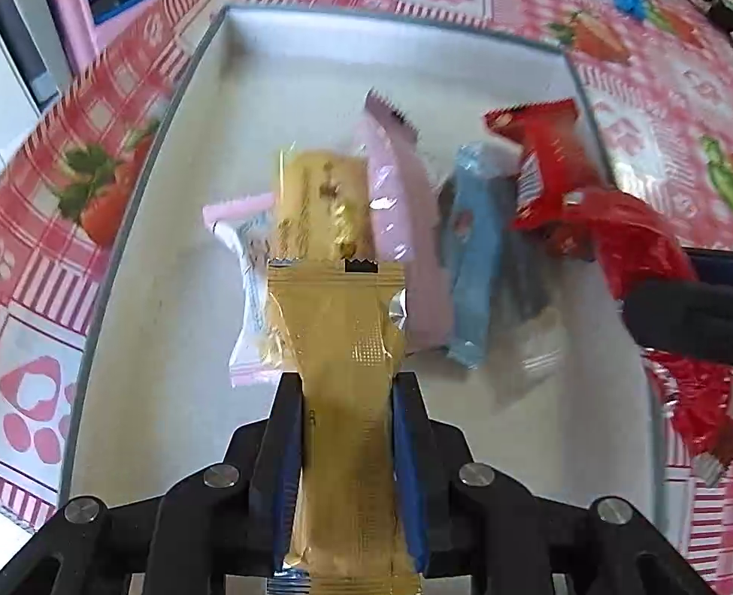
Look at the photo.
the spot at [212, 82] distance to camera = 22.0 cm
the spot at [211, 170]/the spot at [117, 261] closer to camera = the spot at [117, 261]
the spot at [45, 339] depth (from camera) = 16.0 cm
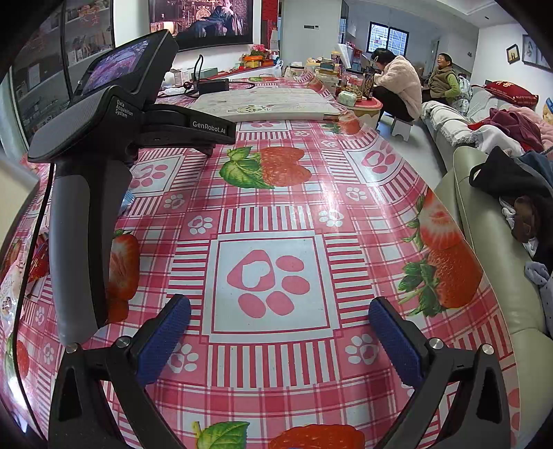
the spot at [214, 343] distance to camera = 9.8 cm
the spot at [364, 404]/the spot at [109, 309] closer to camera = the spot at [364, 404]
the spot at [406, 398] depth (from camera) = 7.2 cm
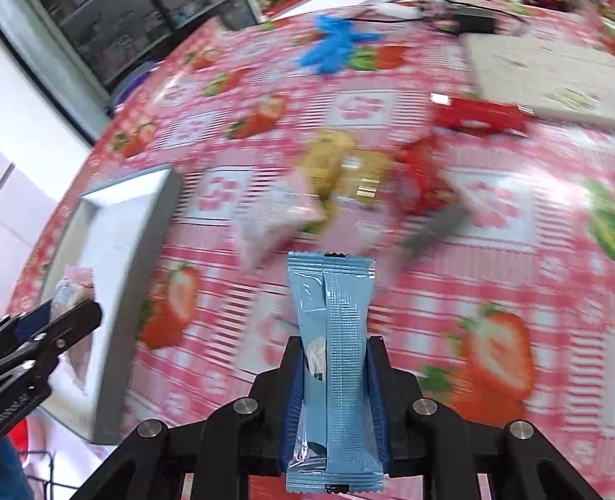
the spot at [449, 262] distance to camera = 19.5 cm
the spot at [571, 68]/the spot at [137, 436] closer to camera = the spot at [137, 436]
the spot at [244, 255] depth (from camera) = 25.7 cm
